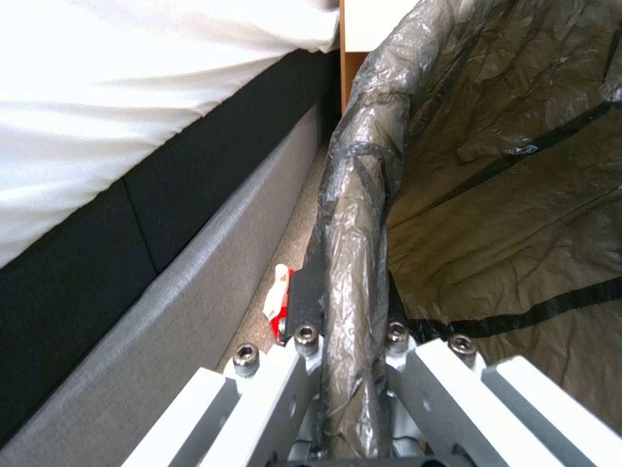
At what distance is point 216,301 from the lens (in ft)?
1.829

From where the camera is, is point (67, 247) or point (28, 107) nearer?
point (28, 107)

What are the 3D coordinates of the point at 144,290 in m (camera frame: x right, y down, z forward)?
(-0.238, 0.058, 0.452)

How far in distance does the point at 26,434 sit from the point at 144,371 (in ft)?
0.424

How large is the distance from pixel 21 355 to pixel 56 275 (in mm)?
64

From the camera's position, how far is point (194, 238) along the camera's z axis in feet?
1.738

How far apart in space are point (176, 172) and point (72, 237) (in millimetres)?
156

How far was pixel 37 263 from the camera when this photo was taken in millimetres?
315

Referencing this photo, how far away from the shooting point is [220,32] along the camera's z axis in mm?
472

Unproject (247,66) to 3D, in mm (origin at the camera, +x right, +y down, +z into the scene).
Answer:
(-111, -227, 562)

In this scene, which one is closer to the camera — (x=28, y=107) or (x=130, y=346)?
(x=28, y=107)

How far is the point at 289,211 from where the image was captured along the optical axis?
870 millimetres

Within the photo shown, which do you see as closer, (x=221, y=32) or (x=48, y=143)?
(x=48, y=143)

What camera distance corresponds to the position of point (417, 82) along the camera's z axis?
5.27 inches

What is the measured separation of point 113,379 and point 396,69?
435 mm

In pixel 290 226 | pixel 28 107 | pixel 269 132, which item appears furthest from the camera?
pixel 290 226

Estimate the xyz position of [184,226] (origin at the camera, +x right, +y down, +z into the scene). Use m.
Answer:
(-0.198, -0.012, 0.501)

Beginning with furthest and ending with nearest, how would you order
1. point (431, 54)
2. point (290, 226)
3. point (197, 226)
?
point (290, 226)
point (197, 226)
point (431, 54)

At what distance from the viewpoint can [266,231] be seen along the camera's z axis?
723 millimetres

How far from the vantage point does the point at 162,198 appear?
0.450 meters

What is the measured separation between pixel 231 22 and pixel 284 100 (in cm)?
25.1

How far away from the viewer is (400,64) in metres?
0.133

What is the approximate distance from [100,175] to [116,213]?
0.046 meters
